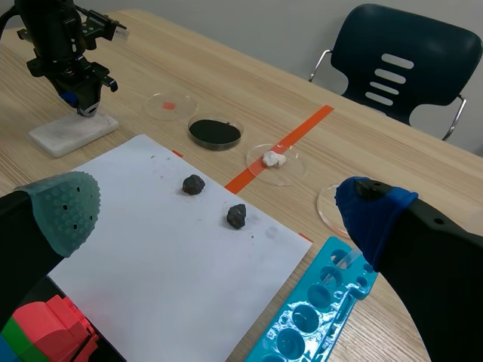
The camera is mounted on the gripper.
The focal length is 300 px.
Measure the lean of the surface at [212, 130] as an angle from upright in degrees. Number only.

87

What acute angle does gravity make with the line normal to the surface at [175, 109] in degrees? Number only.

1

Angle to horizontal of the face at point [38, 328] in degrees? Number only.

14

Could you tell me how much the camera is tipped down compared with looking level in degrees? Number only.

45

